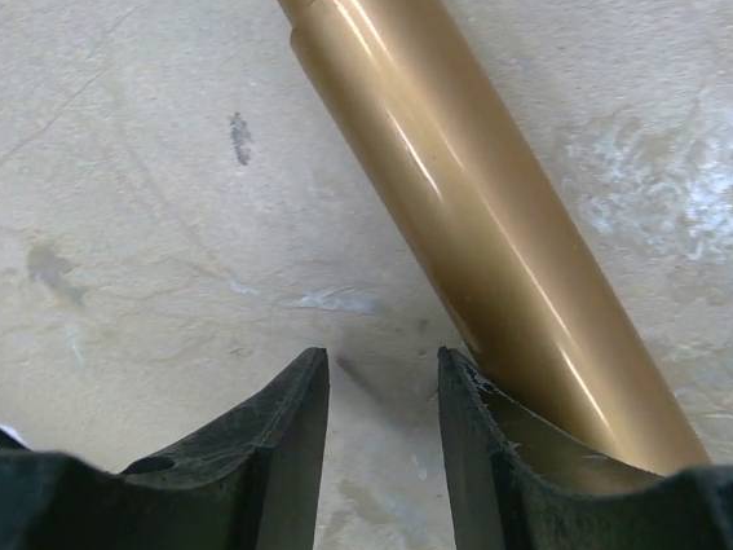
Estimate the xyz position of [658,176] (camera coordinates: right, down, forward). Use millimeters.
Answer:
(66, -22, 125)

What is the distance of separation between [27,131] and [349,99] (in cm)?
10.2

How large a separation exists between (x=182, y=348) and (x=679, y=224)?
0.455 feet

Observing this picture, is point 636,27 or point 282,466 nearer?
point 282,466

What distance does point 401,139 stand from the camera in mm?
118

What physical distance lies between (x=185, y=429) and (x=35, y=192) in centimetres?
8.4

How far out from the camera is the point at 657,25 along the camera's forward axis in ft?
0.39

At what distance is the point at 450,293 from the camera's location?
127 mm

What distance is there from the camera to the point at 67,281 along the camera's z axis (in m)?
0.17

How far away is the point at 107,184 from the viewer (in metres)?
0.16

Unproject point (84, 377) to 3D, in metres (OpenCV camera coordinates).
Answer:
(-0.091, 0.033, 0.183)

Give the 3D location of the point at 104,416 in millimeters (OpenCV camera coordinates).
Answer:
(-86, 46, 185)

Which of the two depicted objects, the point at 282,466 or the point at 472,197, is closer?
the point at 282,466

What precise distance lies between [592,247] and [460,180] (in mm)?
41

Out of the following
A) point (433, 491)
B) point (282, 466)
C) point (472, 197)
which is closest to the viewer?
point (282, 466)

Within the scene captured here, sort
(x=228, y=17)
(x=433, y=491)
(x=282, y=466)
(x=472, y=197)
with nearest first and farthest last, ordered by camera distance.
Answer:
1. (x=282, y=466)
2. (x=472, y=197)
3. (x=228, y=17)
4. (x=433, y=491)

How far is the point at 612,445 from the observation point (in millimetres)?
117

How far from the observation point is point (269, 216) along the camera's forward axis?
151mm

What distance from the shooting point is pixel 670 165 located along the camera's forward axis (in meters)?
0.12

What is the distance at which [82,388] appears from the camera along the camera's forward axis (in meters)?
0.18

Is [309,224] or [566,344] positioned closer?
[566,344]
